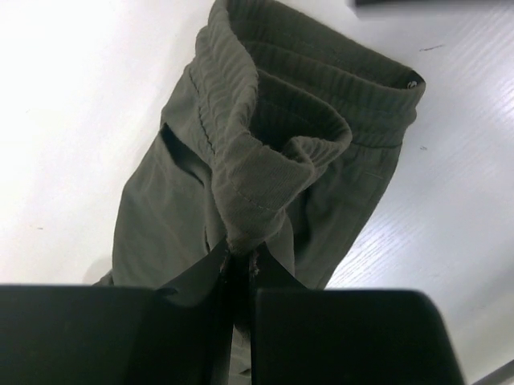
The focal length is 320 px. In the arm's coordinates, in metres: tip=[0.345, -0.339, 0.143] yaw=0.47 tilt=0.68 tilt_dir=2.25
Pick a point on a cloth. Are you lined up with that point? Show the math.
Cloth: pixel (286, 119)
Going straight down, the gripper lands at: (275, 182)
Gap right in the image ≈ 0.011 m
Gap up in the image ≈ 0.053 m
Image right, in the arm's axes = (cos(yaw), sin(yaw)) = (cos(0.47), sin(0.47)) = (0.892, 0.453)
Image up, in the arm's axes = (-sin(yaw), cos(yaw)) = (-0.453, 0.892)
Move = gap right * image right + gap up * image up = 0.011 * (0.892, 0.453) + 0.053 * (-0.453, 0.892) = (-0.014, 0.052) m
New position = tip + move = (0.345, -0.339) + (-0.014, 0.052) = (0.331, -0.287) m
Length of the move = sqrt((-0.014)^2 + 0.052^2) = 0.054 m
Lined up (within 0.02 m)? 0.054 >= 0.02, so no
